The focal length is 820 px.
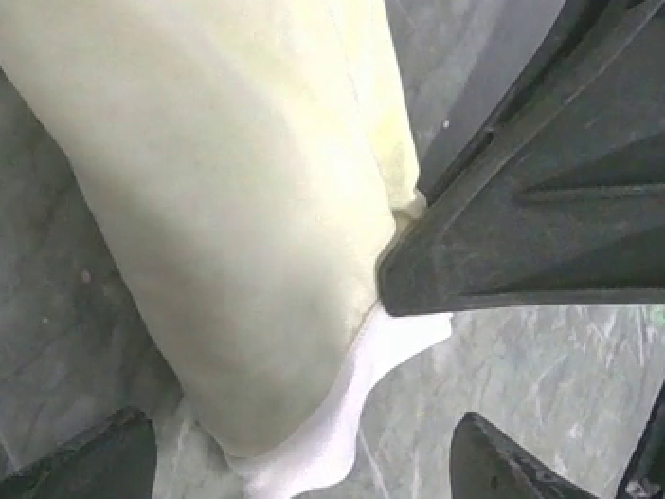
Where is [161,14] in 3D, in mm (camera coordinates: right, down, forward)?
(-26, -35, 127)

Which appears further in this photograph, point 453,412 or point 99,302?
point 453,412

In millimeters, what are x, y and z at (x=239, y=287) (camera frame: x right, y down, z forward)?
(-16, 7, 145)

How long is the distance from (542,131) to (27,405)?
0.11 metres

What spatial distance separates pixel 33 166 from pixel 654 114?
119mm

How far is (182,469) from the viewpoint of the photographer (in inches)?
6.23

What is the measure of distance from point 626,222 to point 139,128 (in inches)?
4.05

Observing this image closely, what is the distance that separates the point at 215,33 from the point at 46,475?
7.3 centimetres

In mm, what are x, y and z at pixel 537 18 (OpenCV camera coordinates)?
(59, -66, 243)

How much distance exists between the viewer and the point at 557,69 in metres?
0.17

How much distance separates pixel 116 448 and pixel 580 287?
0.10 metres

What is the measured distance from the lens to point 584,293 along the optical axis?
0.17 m

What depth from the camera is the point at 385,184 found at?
17.6 centimetres

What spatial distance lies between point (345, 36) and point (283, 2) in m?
0.02

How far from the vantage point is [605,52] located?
162 mm

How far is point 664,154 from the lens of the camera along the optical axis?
0.17 metres

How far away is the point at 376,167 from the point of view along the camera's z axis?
0.17m

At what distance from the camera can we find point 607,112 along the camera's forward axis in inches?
6.59

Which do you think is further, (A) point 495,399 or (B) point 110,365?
(A) point 495,399

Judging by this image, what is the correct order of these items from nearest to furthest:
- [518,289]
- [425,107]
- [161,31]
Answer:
[161,31] → [518,289] → [425,107]

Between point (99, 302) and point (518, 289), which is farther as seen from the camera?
point (518, 289)

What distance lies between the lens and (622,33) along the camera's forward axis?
0.16 metres

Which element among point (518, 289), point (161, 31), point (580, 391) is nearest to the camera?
point (161, 31)
